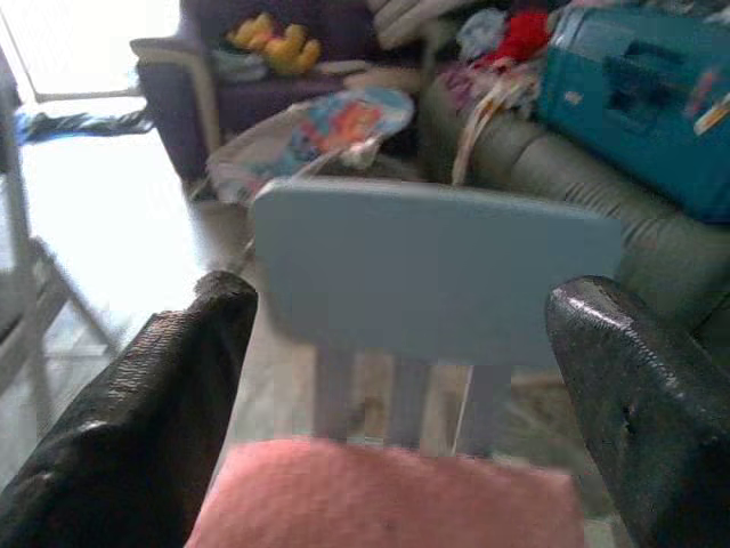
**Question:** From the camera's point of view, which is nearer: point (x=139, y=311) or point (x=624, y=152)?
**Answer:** point (x=624, y=152)

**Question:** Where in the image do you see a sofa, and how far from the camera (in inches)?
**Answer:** (x=548, y=170), 39.1in

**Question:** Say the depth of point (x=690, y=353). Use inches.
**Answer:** 2.7

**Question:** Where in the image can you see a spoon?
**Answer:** Not in view

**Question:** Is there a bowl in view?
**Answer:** No

